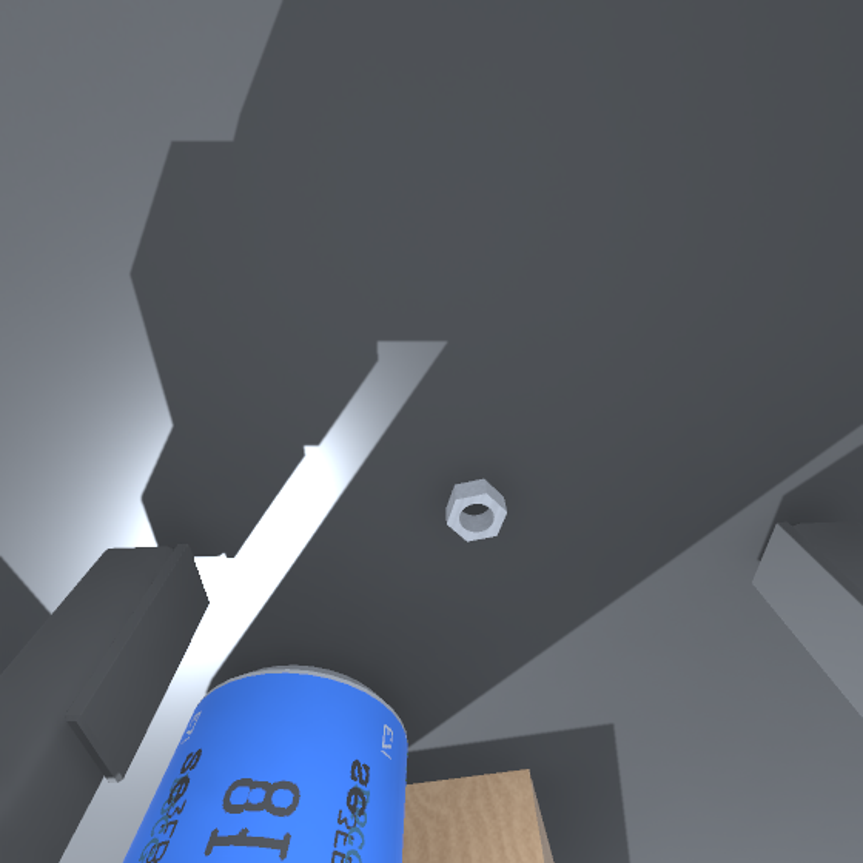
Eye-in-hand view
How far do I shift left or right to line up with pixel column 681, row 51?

0.021 m right

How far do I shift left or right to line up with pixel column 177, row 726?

0.075 m left

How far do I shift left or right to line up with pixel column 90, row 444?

0.071 m left

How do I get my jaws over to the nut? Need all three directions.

0.001 m left / 0.007 m up / 0.003 m forward

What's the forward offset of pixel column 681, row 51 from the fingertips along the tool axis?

about 0.007 m

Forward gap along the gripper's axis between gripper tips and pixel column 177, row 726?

about 0.005 m

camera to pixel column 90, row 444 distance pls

about 0.083 m

